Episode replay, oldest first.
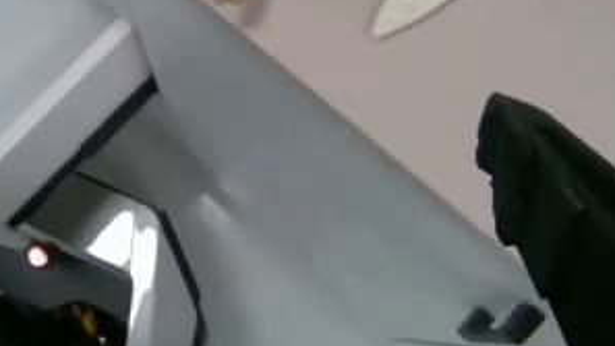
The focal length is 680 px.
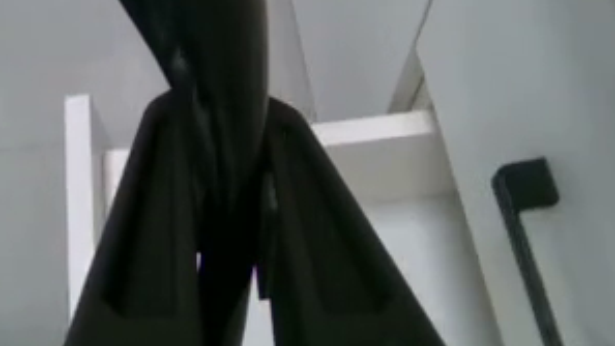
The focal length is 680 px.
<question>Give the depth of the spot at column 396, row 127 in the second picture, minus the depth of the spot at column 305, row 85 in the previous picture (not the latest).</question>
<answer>14 cm</answer>
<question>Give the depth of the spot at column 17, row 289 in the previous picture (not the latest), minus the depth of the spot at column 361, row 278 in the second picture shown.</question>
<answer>74 cm</answer>
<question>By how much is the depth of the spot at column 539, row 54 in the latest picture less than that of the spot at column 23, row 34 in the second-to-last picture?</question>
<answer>44 cm</answer>
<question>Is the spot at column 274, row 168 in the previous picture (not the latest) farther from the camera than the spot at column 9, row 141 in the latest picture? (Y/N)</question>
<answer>N</answer>
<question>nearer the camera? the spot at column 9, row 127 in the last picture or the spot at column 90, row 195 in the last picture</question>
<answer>The spot at column 90, row 195 in the last picture</answer>
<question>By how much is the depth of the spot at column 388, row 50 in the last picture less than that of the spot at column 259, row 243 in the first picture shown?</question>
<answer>54 cm</answer>
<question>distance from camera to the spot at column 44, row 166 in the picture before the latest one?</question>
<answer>68 cm</answer>
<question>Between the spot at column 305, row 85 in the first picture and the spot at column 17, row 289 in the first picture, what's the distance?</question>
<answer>66 cm</answer>
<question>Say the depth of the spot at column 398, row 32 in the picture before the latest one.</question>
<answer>33 cm</answer>
